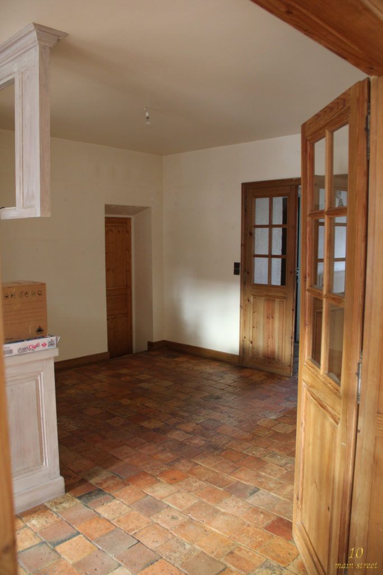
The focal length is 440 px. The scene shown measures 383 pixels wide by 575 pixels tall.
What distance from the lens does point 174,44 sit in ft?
9.24

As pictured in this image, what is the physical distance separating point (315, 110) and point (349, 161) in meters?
2.95

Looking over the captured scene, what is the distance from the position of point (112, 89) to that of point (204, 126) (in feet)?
5.02

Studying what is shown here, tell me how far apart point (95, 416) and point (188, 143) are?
12.1 feet

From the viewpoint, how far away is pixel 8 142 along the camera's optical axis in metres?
5.15

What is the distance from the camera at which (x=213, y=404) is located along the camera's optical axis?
15.5ft

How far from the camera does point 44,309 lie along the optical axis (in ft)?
9.43

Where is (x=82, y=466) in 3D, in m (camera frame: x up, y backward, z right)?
(-1.39, -3.41, -0.85)

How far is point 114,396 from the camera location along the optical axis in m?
4.95

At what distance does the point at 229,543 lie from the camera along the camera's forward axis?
100 inches

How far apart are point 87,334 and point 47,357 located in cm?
323

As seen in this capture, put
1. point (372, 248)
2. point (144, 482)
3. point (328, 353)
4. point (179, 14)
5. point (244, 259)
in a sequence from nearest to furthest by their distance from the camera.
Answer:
point (372, 248)
point (328, 353)
point (179, 14)
point (144, 482)
point (244, 259)

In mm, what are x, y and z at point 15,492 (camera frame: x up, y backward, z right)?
(-1328, -2848, -1141)

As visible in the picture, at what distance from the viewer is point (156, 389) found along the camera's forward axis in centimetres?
518

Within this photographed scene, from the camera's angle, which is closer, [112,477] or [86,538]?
[86,538]

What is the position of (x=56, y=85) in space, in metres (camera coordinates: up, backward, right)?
(1.65, -3.58, -1.10)

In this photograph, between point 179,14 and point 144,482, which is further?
point 144,482

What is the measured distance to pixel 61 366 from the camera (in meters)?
5.83

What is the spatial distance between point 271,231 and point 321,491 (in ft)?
13.3

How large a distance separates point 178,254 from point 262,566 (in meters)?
4.95

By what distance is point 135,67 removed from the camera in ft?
10.5

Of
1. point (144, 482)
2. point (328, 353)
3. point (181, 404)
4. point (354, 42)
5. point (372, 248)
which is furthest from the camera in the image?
point (181, 404)

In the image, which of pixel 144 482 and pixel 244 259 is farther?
pixel 244 259
